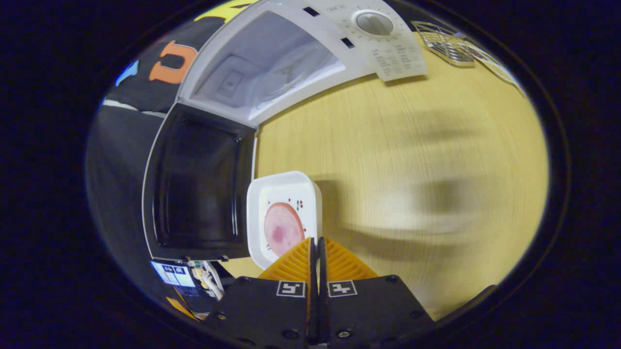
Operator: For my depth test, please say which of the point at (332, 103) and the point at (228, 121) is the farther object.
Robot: point at (228, 121)
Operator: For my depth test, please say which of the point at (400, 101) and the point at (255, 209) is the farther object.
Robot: point at (255, 209)
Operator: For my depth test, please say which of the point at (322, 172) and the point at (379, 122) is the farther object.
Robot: point at (322, 172)
